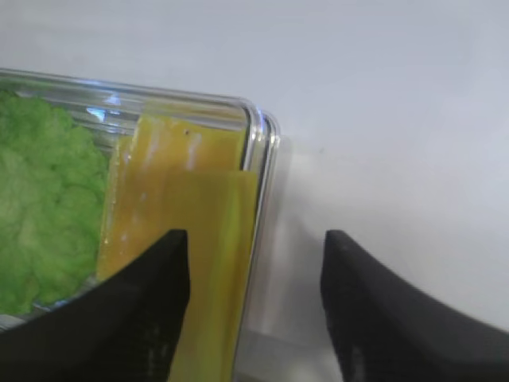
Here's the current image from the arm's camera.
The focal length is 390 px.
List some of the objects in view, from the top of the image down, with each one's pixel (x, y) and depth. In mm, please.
1. clear plastic container: [112, 111], 215 mm
2. yellow cheese slice: [172, 174], 174 mm
3. green lettuce: [53, 176], 210 mm

